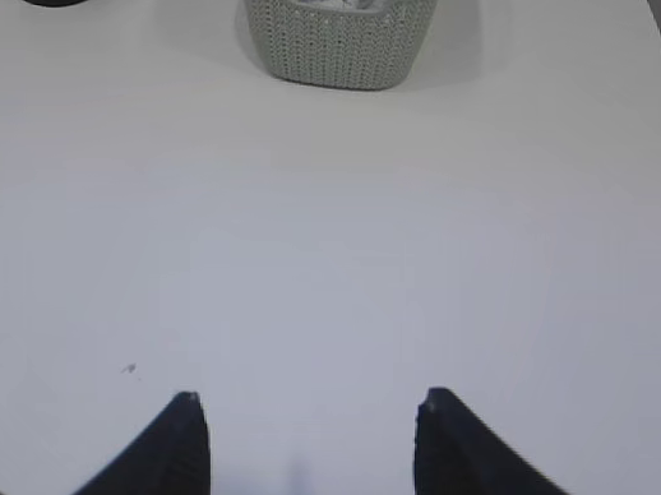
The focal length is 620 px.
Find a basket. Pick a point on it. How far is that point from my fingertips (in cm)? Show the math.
Where the fingertips would meet: pixel (308, 408), depth ≈ 12.1 cm
Basket: pixel (309, 45), depth ≈ 47.2 cm
Forward = object depth − fingertip depth = 47.2 − 12.1 = 35.1 cm
Right of the fingertips ≈ -0.2 cm
Down from the fingertips ≈ -20.0 cm
Distance = √(forward² + right² + down²) = √(35.1² + (-0.2)² + (-20.0)²) = 40.4 cm
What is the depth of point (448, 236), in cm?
42.5
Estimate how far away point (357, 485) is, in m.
0.325
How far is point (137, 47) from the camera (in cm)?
53.2
